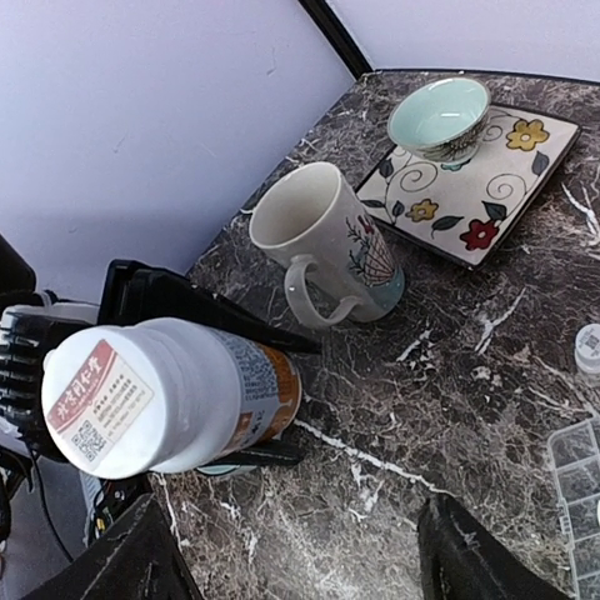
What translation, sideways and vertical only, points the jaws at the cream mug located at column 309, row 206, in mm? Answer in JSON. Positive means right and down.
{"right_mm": 13, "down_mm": -1}
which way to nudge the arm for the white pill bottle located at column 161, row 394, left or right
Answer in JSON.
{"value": "left"}
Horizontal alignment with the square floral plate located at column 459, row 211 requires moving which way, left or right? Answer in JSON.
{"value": "right"}
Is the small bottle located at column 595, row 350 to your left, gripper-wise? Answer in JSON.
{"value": false}
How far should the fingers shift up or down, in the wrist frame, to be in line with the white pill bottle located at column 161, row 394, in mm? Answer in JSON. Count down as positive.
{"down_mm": -27}
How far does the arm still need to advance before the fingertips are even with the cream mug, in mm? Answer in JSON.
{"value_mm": 316}
